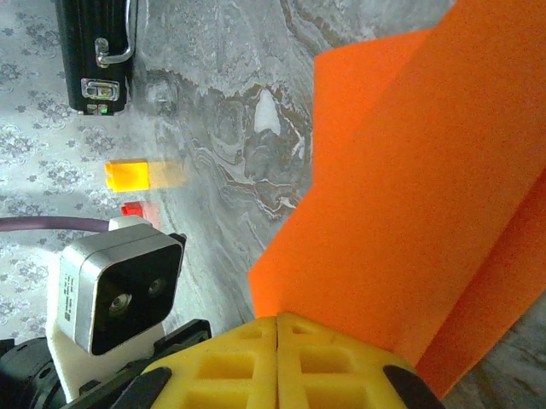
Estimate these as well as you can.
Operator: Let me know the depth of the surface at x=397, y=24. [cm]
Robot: 7.8
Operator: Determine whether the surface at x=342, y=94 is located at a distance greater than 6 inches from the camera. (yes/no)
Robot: No.
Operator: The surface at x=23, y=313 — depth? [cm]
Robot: 59.6
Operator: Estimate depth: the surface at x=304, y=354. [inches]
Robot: 2.8
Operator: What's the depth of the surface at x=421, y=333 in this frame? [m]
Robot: 0.067
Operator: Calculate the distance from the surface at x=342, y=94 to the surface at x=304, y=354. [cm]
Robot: 6.8
